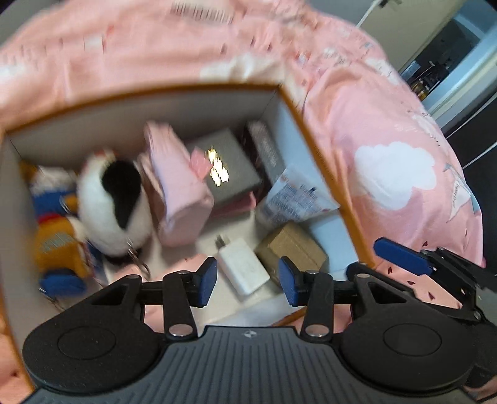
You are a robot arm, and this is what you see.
1. If I'm looking through this camera, how far away is the printed packet at pixel 295,199?
Roughly 22.5 centimeters
2. If you measured from the camera, would the grey case or the yellow-and-blue plush at pixel 53,236 be closer?
The yellow-and-blue plush
3. is the white charger thinner than 2 centimeters across
No
4. What's the camera's distance to the orange box?
Roughly 21.6 centimeters
5. Report the depth value at the pink pouch.
Roughly 17.0 centimeters
